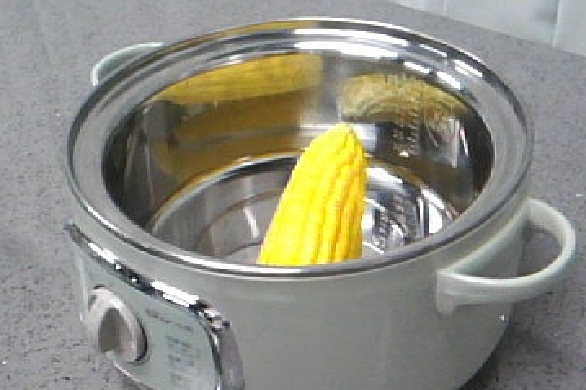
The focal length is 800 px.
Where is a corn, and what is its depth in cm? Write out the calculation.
Pixel: (317, 224)
Edge pixels: (283, 193), (364, 199)
Apparent span = sqrt((364 - 283)^2 + (199 - 193)^2) = 81 px
Real span: about 4.6 cm
Distance from the camera = focal length * real span / apparent span = 800 * 4.6 / 81 = 45.4 cm
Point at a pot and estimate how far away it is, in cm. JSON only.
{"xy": [190, 134], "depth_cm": 49.2}
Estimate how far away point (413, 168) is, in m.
0.49
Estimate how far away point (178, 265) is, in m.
0.34
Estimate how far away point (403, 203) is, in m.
0.49
